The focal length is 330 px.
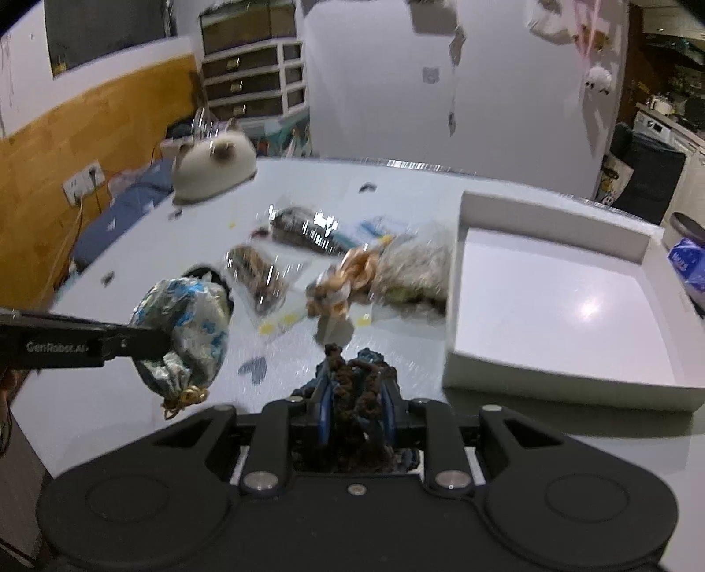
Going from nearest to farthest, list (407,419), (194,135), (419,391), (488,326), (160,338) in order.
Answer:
(407,419) < (160,338) < (419,391) < (488,326) < (194,135)

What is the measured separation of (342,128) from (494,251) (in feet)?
3.377

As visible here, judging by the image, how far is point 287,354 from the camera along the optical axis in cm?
30.8

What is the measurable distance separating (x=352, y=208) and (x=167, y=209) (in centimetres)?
37.9

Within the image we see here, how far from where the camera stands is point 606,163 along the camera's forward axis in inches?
35.90

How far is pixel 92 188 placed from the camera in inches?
32.20

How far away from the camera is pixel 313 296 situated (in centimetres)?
31.1

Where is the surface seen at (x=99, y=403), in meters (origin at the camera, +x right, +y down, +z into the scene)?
(-0.283, 0.107, 0.262)

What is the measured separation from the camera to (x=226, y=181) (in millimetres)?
558

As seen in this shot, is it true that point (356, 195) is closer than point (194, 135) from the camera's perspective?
Yes

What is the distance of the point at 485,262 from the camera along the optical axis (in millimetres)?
386

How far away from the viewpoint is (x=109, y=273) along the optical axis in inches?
16.65

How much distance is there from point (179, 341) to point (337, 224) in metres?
0.315

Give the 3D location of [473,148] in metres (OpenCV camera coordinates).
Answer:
(0.423, -0.580, 1.058)

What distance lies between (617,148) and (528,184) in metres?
0.433

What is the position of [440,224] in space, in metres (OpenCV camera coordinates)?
(0.117, -0.118, 0.452)

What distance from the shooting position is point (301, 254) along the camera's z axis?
0.415 meters

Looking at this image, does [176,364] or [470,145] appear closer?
[176,364]

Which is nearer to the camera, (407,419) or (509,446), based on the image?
(509,446)

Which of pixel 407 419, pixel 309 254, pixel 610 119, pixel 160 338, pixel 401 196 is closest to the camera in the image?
pixel 407 419

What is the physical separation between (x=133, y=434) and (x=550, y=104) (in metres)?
1.333

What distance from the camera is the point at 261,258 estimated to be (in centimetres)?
38.7

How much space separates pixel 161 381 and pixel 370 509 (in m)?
0.185
